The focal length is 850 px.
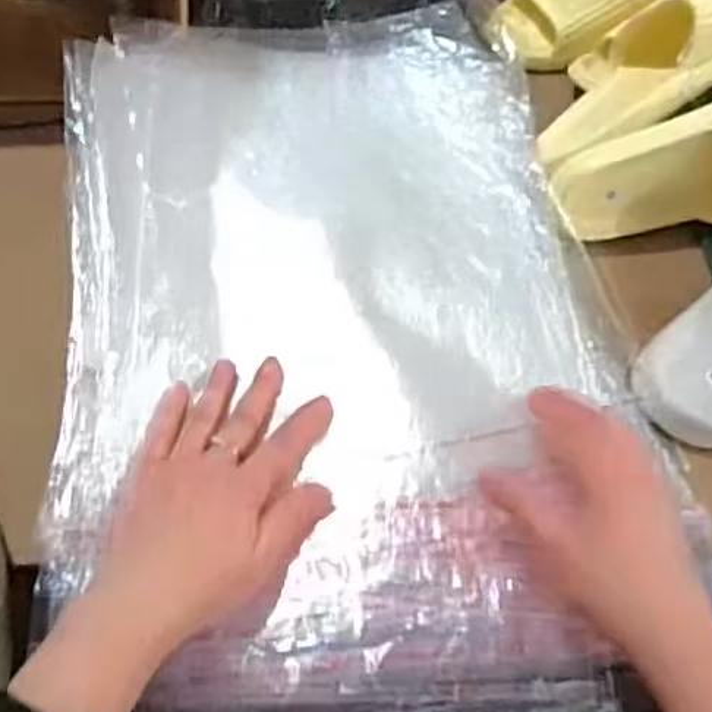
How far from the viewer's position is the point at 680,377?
0.57 m

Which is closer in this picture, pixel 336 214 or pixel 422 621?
pixel 422 621

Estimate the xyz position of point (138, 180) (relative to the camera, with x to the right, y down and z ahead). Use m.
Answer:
(-0.150, -0.120, 0.563)

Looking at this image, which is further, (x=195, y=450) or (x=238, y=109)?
(x=238, y=109)

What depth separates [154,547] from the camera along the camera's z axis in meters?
0.44

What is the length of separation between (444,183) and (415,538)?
0.877 feet

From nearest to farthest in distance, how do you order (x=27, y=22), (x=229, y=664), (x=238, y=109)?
(x=229, y=664), (x=238, y=109), (x=27, y=22)

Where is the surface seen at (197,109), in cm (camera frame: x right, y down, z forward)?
(-11.9, -18.4, 60.9)

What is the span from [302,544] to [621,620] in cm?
16.6

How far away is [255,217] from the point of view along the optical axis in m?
0.59

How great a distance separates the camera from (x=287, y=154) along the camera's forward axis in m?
0.62

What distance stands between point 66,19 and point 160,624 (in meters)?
0.56

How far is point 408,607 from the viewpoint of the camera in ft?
1.56

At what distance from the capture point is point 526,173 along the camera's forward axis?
627 mm

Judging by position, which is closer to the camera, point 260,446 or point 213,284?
point 260,446

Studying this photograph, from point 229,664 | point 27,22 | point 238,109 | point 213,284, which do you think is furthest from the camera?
point 27,22

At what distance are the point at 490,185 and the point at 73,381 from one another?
1.065 feet

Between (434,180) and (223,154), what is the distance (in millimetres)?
157

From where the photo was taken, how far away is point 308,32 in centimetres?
69.6

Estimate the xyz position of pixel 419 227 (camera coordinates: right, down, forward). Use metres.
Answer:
(0.044, -0.093, 0.603)

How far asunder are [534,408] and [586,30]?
411mm

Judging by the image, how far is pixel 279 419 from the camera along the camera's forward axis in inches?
20.22

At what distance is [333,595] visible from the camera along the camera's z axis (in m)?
0.47
